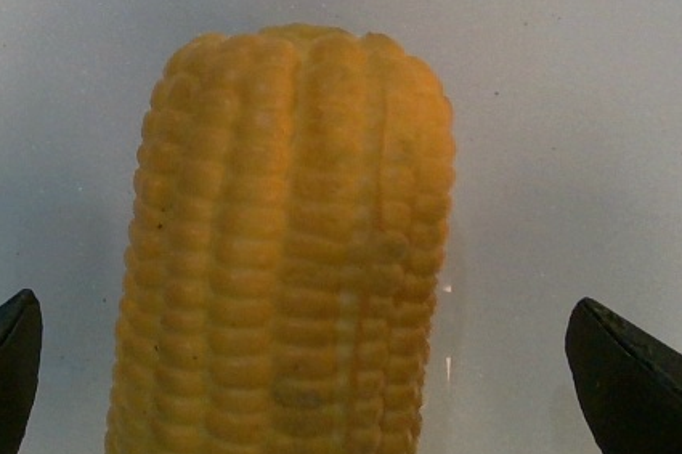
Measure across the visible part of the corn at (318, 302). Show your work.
True size ~ 4.6 cm
Edge pixels: (125, 278), (431, 317)
Size in pixels = sqrt((431 - 125)**2 + (317 - 278)**2) = 308 px
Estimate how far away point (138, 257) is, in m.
0.096
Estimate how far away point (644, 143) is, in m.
0.134
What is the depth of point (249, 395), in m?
0.084
